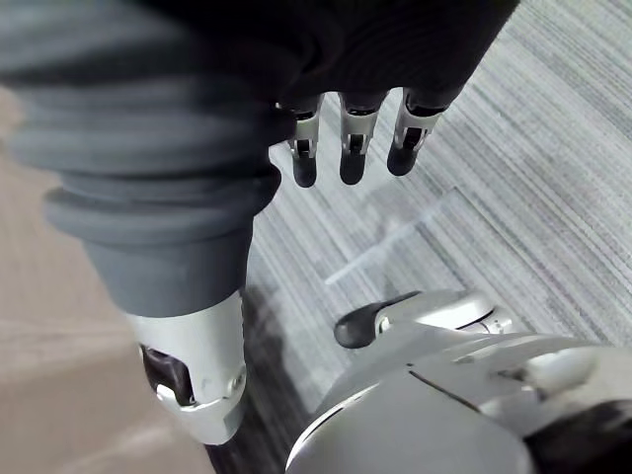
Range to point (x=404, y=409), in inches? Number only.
5.5
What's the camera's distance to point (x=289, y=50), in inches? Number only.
1.7
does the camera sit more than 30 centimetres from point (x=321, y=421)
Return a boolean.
False
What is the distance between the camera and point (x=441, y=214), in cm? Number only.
59.3
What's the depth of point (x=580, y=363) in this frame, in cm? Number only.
12.8
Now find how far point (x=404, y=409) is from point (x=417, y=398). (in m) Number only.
0.009
